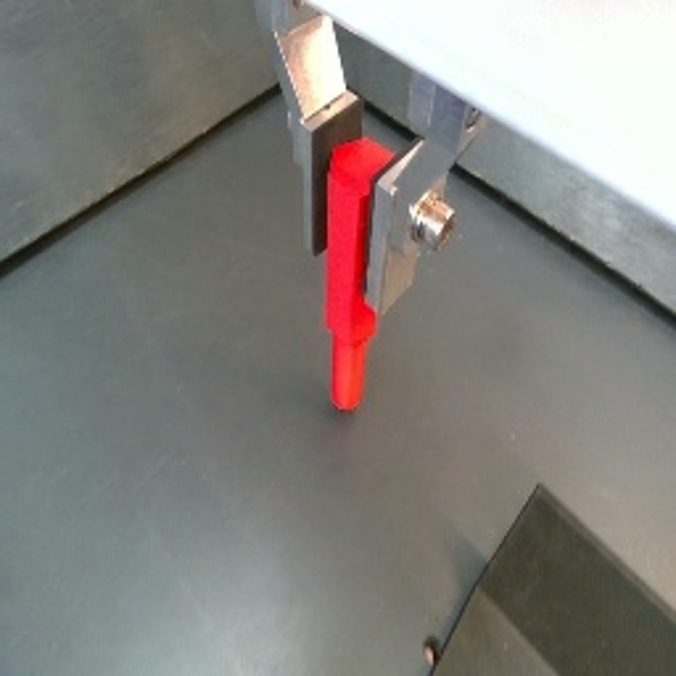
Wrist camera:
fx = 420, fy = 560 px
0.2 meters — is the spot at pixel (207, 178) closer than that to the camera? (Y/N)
N
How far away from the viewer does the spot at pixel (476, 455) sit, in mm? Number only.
200
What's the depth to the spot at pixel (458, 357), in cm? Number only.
22.6
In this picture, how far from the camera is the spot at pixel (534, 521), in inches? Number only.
6.1
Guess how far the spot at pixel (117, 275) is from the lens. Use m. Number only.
0.245
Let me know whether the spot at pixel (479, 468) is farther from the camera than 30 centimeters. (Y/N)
N
